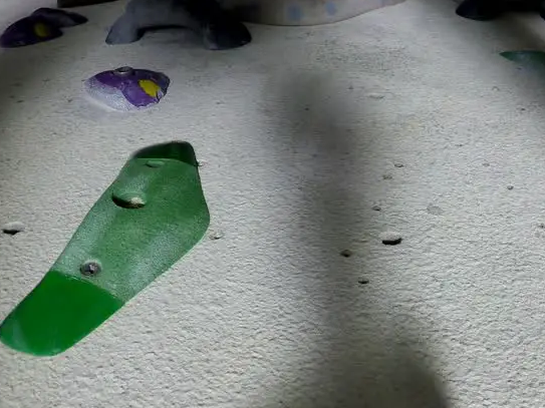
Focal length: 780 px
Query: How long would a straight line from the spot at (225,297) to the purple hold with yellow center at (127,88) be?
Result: about 21.4 in
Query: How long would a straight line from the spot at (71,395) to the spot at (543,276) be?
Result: about 23.8 in
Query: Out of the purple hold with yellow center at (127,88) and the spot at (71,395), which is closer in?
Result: the spot at (71,395)
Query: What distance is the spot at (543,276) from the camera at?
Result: about 40.7 in
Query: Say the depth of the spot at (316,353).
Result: about 36.1 in
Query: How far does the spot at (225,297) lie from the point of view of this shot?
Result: about 38.5 in
